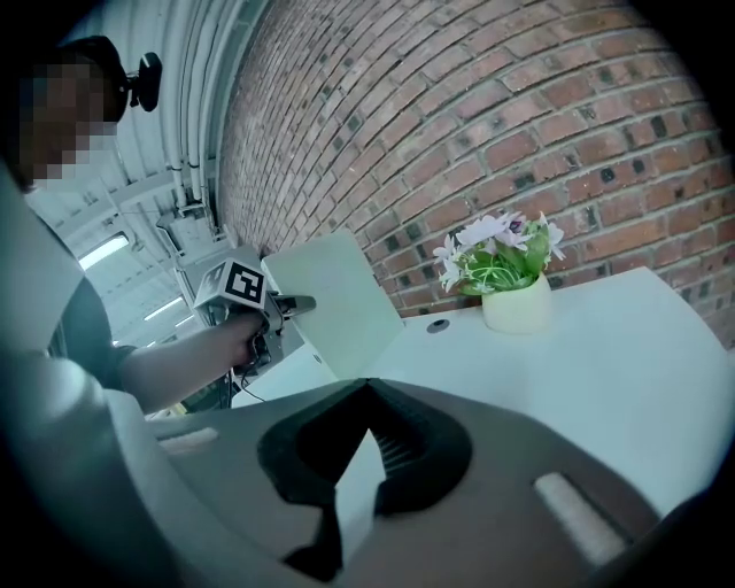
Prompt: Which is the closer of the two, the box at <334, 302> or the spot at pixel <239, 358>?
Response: the spot at pixel <239, 358>

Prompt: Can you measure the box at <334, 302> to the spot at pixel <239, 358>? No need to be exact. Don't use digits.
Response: twenty-two centimetres

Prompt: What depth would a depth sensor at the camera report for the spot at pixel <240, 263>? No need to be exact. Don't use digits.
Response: twenty-two centimetres

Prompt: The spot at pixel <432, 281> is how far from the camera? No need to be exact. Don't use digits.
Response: forty-seven centimetres

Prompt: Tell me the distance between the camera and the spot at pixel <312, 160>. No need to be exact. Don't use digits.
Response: fifty-two centimetres

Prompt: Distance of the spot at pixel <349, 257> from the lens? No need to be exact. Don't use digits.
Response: forty-two centimetres

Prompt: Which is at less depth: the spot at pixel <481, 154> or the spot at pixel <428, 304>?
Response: the spot at pixel <481, 154>

